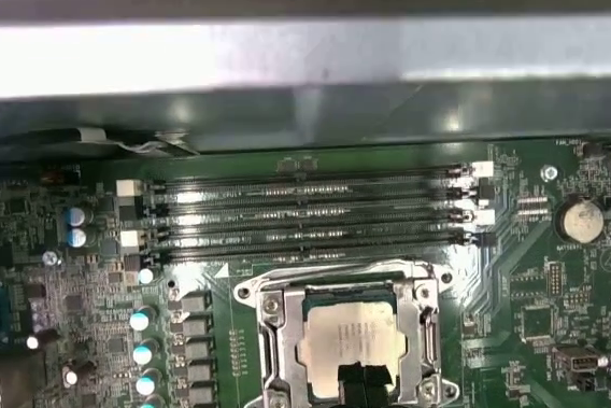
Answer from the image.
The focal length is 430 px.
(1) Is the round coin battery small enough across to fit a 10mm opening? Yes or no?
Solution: No.
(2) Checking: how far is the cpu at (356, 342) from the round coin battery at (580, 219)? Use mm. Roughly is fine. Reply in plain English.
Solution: From the cpu to the round coin battery it is 122mm.
